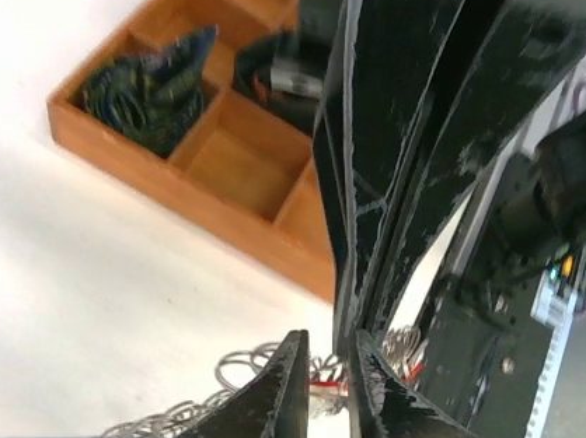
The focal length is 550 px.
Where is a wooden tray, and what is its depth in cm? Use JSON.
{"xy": [240, 178], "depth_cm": 44.0}
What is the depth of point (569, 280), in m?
0.531
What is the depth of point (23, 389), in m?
0.336
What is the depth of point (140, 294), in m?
0.384
